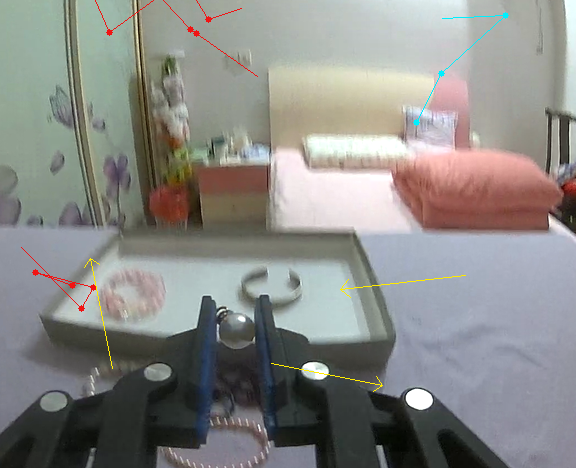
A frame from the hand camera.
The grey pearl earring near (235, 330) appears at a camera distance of 0.12 m.
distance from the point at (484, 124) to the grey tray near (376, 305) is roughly 2.57 m
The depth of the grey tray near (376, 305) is 0.32 m.
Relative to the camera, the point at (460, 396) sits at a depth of 0.24 m.
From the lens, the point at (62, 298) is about 0.30 m away.
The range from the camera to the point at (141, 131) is 2.09 m.
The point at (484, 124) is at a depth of 2.23 m.
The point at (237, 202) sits 2.10 m from the camera.
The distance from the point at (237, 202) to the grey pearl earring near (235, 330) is 2.02 m.
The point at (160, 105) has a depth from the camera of 1.95 m.
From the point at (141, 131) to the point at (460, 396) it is 2.33 m.
